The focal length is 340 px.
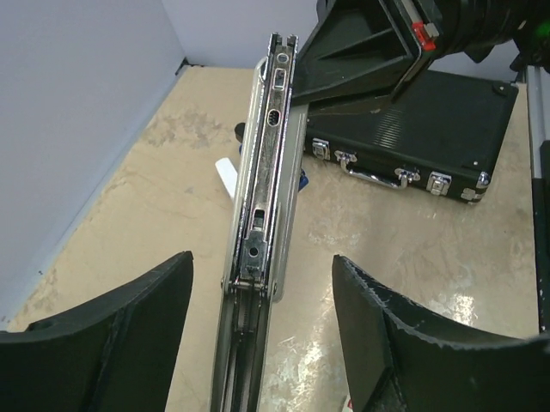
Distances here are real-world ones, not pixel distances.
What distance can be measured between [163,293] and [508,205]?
510 mm

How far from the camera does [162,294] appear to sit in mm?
108

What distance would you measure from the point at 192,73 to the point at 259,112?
2.260 feet

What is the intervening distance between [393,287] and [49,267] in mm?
546

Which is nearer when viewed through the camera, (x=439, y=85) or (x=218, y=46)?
(x=439, y=85)

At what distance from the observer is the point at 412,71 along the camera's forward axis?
0.20 meters

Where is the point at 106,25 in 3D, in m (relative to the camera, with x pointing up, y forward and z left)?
(0.341, 0.615, 0.324)

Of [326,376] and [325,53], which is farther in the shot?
[326,376]

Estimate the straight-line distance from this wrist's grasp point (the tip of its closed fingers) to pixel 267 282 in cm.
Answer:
1.2

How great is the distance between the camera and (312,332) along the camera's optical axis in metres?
0.42

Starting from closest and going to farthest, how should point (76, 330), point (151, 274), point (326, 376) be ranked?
point (76, 330)
point (151, 274)
point (326, 376)

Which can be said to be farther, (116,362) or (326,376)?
(326,376)

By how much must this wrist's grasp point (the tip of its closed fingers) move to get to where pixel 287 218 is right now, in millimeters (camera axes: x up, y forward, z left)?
(19, 25, -12)

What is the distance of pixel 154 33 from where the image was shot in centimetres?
73.0

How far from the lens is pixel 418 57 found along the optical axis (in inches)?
7.51

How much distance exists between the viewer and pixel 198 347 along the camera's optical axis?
1.441 feet

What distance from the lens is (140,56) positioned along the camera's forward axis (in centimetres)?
70.4

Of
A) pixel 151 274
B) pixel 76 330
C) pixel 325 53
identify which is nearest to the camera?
pixel 76 330

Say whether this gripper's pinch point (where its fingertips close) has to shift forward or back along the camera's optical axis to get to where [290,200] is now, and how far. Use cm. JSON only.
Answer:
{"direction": "forward", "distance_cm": 2.8}

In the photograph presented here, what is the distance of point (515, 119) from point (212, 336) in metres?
0.58

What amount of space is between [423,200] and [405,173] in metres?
0.05

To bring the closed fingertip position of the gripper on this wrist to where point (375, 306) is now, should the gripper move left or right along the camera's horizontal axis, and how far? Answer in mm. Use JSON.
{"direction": "right", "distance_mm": 34}

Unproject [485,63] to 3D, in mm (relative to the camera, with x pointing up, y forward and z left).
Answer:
(273, 619, -382)

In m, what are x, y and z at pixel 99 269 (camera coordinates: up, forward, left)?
(-0.097, 0.533, 0.291)

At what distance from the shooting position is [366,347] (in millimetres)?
95

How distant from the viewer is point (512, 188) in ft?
1.58

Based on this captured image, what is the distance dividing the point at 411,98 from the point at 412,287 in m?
0.30
